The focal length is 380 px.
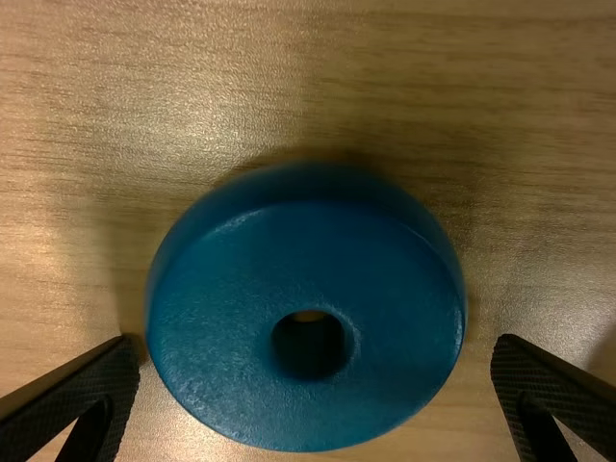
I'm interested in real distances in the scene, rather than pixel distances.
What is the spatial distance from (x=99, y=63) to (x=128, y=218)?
0.103ft

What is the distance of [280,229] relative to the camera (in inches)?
2.51

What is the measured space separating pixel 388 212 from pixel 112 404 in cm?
6.3

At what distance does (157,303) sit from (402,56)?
6.5cm

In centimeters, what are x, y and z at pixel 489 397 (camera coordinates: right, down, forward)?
(5.2, 4.9, 11.0)

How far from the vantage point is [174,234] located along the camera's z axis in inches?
2.74

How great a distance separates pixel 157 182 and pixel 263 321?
3.7 centimetres

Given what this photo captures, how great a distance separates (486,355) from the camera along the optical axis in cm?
10.3

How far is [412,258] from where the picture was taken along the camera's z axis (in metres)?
0.067

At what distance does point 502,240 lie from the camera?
88 mm

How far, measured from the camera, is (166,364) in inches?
2.92

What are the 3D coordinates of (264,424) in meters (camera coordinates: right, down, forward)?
(-0.010, 0.043, 0.082)

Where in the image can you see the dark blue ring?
[222, 337]

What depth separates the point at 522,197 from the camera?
84mm

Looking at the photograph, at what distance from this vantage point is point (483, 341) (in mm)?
101
